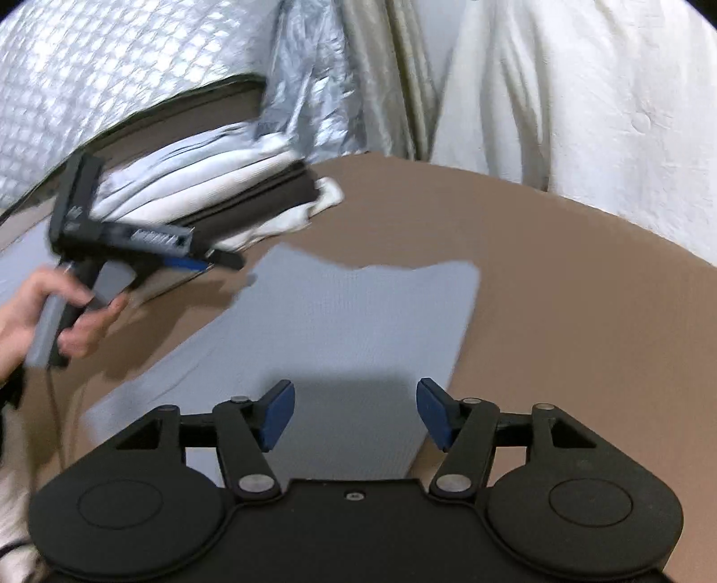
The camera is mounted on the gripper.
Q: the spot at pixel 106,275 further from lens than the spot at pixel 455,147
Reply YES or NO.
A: NO
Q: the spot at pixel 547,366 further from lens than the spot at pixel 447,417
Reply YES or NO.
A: YES
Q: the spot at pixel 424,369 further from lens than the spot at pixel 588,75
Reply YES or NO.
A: NO
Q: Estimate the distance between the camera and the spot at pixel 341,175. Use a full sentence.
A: The distance between the lens and the spot at pixel 341,175 is 70.2 cm.
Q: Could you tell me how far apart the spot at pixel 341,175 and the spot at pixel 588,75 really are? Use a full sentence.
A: From the spot at pixel 341,175 to the spot at pixel 588,75 it is 57.1 cm.
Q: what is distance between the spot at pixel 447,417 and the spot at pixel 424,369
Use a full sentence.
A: Between the spot at pixel 447,417 and the spot at pixel 424,369, the distance is 15.1 cm.
